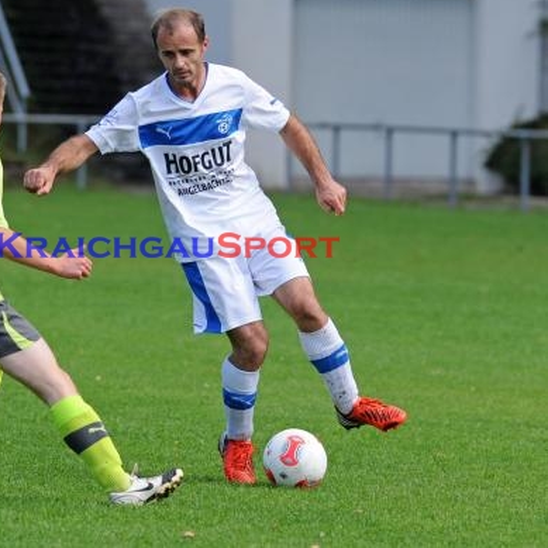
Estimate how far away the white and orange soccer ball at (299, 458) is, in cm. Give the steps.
Edge pixels: (262, 458), (327, 458)
Actual span ≈ 26.7 cm
Apparent span = 327 − 262 = 65 px
Focal length ≈ 3550 px
Distance from the camera = focal length × actual span / apparent span = 3550 × 26.7 / 65 = 1458.2 cm
